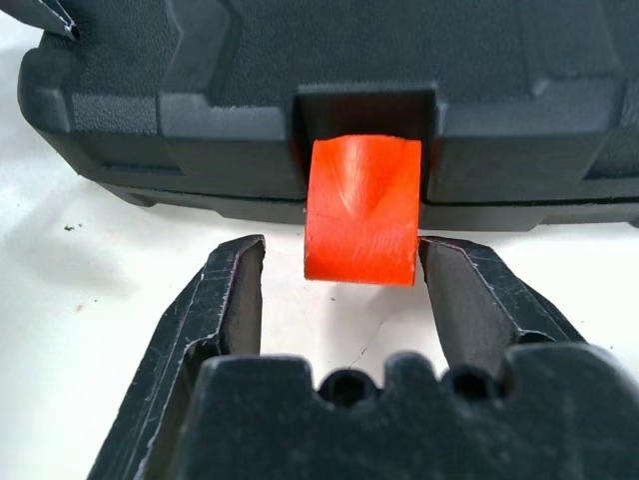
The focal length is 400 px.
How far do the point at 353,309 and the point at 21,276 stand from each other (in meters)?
0.142

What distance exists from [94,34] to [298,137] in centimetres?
8.2

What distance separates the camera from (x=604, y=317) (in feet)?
0.400

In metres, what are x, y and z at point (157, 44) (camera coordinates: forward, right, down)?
(0.122, -0.049, -0.061)

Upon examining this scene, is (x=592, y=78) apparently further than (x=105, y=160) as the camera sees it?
No

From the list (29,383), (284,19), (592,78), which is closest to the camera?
(592,78)

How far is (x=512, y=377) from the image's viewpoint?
57mm

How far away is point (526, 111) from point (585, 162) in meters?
0.022

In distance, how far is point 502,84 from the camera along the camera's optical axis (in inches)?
3.77

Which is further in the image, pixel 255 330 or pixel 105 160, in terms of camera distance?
pixel 105 160

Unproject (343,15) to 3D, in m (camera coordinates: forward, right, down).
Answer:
(0.114, 0.008, -0.065)

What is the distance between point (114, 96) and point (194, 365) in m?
0.093

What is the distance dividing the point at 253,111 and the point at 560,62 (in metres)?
0.078

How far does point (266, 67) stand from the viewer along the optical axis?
110 millimetres

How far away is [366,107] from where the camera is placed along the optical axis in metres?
0.103

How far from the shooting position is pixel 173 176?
0.132 metres

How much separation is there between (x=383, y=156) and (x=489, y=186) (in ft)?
0.109

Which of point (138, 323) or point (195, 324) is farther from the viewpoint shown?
point (138, 323)

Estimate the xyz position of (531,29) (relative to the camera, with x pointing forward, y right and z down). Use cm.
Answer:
(10.1, 5.6, -5.4)

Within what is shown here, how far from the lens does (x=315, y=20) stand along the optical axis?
11.5 centimetres

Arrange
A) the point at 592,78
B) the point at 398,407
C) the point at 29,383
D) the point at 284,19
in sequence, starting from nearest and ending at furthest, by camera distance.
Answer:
the point at 398,407, the point at 592,78, the point at 284,19, the point at 29,383

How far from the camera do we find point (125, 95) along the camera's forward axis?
117mm

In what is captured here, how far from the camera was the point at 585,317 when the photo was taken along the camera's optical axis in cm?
12.3
